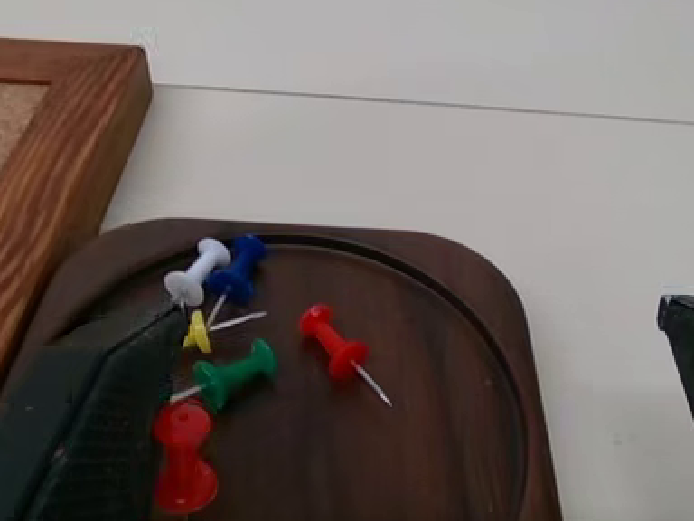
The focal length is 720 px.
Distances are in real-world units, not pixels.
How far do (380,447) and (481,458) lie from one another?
0.055 ft

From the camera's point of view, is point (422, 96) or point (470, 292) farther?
point (422, 96)

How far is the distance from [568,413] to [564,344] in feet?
0.054

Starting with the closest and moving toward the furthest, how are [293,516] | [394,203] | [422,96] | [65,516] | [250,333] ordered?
1. [65,516]
2. [293,516]
3. [250,333]
4. [394,203]
5. [422,96]

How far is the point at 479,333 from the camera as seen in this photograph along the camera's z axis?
5.30 inches

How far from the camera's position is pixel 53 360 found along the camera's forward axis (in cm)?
7.4

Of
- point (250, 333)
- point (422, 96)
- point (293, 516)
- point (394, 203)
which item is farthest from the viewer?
point (422, 96)

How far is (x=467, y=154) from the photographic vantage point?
189 mm

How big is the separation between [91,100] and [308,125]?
5.5 cm

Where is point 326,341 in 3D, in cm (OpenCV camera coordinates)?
(-0.4, 1.5, 13.0)

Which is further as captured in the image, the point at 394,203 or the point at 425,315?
the point at 394,203

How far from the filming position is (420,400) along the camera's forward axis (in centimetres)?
12.5

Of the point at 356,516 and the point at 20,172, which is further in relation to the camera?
the point at 20,172

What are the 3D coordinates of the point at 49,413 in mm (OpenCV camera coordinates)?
(-28, 14, 66)

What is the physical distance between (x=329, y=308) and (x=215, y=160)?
0.201 ft

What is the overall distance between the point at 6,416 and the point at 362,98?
15.5cm

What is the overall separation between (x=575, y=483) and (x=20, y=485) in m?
0.092

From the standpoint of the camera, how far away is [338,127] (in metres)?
0.193

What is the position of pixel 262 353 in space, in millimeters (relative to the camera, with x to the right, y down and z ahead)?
(-15, 17, 129)

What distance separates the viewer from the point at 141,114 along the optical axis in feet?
0.618

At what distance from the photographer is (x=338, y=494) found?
11.3 centimetres

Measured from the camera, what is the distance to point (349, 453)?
0.118 m

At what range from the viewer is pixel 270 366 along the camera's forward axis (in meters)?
0.128
